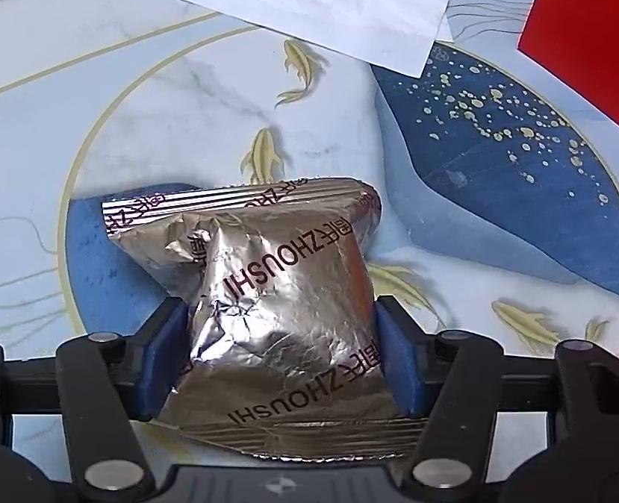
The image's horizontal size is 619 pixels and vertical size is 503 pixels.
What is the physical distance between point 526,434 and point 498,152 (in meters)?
0.129

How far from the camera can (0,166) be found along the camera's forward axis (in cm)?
20.2

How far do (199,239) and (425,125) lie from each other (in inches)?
5.52

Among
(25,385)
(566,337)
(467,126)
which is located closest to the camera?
(25,385)

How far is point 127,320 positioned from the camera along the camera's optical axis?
0.176 m

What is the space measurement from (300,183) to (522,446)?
111 mm

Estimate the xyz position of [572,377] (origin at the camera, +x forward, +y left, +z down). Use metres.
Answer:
(0.087, -0.045, 0.023)

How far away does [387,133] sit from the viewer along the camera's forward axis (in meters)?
0.239

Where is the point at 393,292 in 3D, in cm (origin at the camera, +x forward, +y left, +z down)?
(19.4, -2.9, 1.5)

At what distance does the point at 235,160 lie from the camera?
0.720 ft

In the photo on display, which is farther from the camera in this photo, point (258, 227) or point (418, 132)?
point (418, 132)

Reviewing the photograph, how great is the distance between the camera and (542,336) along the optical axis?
19.1 cm

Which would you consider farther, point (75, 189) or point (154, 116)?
point (154, 116)

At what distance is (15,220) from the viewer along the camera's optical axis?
190mm

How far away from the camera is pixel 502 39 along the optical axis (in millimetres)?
297

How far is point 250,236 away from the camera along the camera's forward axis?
140mm

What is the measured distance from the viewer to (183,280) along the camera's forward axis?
14.8 cm

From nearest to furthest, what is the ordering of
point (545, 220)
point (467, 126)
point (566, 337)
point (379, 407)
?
point (379, 407) < point (566, 337) < point (545, 220) < point (467, 126)

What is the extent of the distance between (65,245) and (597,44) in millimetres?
271

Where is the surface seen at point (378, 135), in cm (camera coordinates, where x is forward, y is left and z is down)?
(23.8, -3.0, -5.0)

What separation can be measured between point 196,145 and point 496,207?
0.414 ft

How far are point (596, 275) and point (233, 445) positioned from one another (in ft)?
0.522

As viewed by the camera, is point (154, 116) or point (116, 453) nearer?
point (116, 453)
